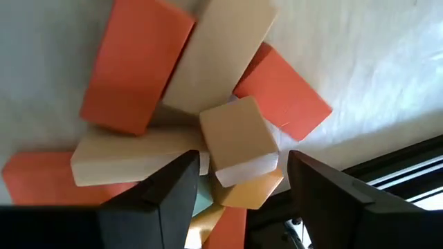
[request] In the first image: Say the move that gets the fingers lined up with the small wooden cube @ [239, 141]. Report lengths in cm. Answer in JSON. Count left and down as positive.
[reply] {"left_cm": 0.3, "down_cm": -1.7}
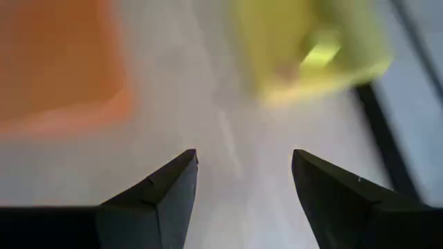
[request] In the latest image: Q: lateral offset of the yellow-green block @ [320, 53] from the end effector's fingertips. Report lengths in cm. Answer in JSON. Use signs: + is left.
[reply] {"left_cm": -10.1}
